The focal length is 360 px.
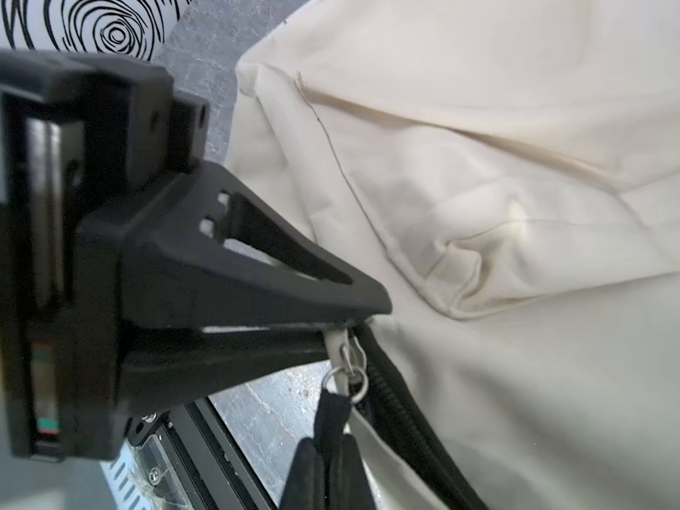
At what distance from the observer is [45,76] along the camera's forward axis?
6.2cm

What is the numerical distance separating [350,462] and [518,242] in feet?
0.375

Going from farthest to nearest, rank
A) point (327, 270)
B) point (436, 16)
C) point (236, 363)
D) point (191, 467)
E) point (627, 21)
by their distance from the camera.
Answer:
point (191, 467), point (436, 16), point (627, 21), point (327, 270), point (236, 363)

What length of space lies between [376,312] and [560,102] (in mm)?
173

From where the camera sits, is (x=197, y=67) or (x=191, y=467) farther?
(x=197, y=67)

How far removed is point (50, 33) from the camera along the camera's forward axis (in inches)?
16.91

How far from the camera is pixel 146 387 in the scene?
9.0cm

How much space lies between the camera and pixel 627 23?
0.207 metres

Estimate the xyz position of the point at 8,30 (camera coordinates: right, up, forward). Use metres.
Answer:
(-0.395, 0.249, 0.402)

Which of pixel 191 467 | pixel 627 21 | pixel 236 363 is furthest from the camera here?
pixel 191 467

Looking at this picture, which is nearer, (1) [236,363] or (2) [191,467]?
(1) [236,363]

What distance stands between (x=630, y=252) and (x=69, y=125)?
0.200 metres

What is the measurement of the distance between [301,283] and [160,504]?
30.7cm

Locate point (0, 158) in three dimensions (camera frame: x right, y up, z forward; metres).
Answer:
(-0.064, 0.017, 0.064)

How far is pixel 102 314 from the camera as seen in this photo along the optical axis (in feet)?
0.256

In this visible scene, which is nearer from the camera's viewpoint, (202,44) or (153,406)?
(153,406)

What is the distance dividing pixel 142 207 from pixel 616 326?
188mm

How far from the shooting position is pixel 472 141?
0.681 ft

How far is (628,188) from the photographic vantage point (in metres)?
0.173

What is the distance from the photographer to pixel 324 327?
0.113 m

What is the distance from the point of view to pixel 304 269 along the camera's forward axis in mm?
125

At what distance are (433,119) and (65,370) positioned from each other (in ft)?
0.697

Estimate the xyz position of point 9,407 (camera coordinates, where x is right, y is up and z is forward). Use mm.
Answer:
(-84, -36, 87)
